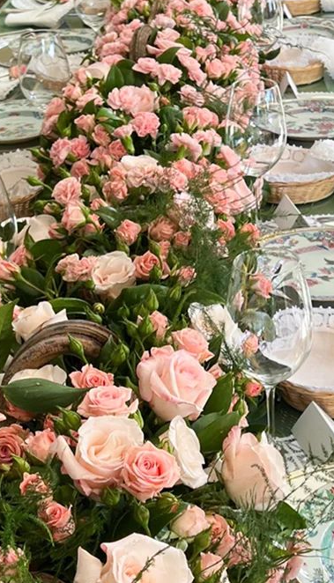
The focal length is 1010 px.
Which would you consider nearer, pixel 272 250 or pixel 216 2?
pixel 272 250

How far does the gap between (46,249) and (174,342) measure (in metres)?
0.25

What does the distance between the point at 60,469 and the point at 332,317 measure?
0.63 metres

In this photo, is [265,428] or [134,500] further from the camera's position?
[265,428]

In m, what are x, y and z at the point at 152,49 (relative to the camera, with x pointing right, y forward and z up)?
(-0.02, 1.46, 0.35)

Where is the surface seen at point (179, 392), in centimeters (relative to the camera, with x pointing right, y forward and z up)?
(1, 71, -7)

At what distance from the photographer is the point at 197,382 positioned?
72 centimetres

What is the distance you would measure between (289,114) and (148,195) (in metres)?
0.86

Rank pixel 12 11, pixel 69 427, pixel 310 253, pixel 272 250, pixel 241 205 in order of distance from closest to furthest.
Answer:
pixel 69 427
pixel 272 250
pixel 241 205
pixel 310 253
pixel 12 11

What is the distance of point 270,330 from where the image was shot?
919mm

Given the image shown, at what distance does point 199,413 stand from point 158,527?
5.0 inches

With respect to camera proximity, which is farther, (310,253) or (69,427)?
(310,253)

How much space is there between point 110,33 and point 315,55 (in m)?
0.65

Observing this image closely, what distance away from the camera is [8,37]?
2.48 m

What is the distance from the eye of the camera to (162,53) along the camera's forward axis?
1460 millimetres

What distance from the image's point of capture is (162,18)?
1.59 metres

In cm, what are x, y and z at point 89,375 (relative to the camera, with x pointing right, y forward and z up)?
(-6, 72, -6)

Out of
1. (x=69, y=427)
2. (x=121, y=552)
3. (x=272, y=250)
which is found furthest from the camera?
(x=272, y=250)

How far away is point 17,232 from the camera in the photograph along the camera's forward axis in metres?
1.21

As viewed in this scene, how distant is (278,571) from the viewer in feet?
2.17

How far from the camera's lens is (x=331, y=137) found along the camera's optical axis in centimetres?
178

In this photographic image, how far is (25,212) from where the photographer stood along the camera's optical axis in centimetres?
142

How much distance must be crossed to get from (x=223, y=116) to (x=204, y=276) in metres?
0.52
